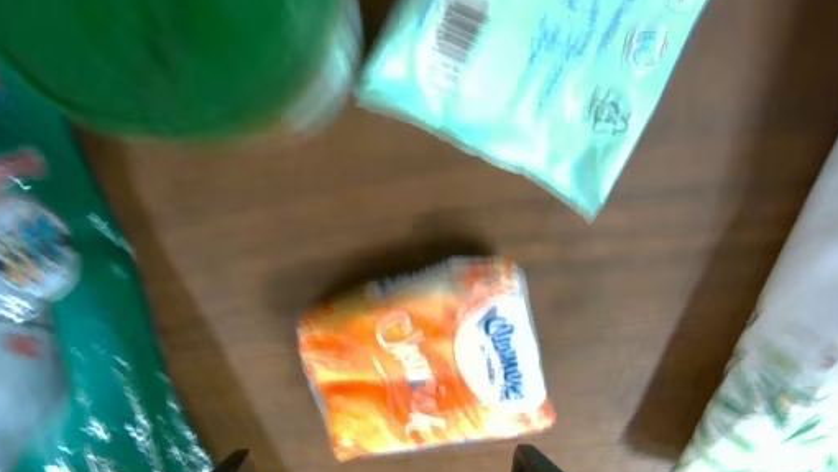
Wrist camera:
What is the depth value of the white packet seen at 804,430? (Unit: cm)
16.3
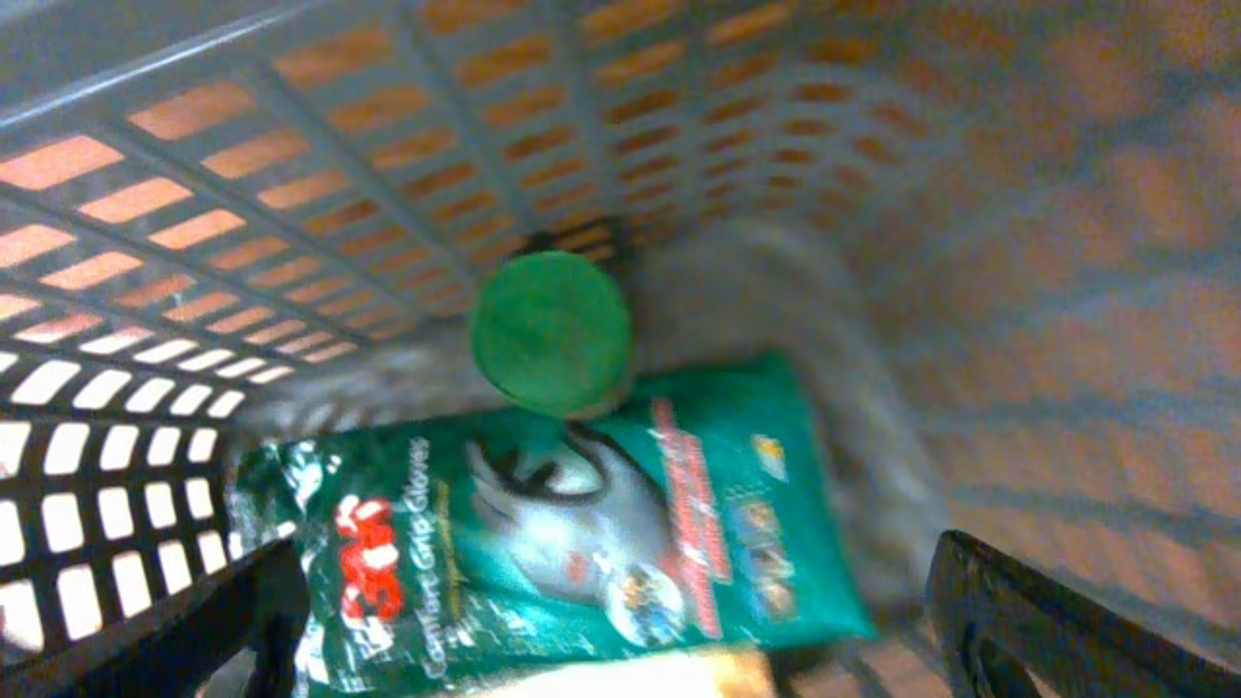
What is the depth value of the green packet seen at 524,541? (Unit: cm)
29.8
